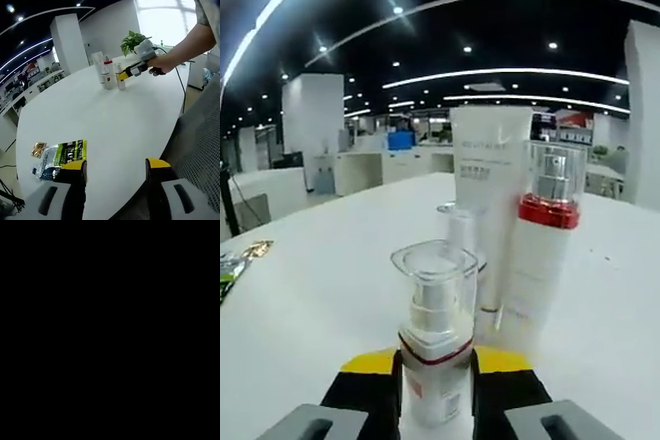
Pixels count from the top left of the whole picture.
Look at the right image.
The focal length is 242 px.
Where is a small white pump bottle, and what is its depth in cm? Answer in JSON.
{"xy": [436, 340], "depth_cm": 9.3}
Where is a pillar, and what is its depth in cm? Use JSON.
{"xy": [314, 123], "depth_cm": 379.7}
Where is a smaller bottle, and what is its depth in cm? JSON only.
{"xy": [457, 221], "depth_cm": 14.7}
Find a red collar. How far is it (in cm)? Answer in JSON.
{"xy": [547, 212], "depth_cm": 12.3}
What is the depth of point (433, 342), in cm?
9.2
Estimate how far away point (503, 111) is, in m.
0.132
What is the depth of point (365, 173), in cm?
372.9
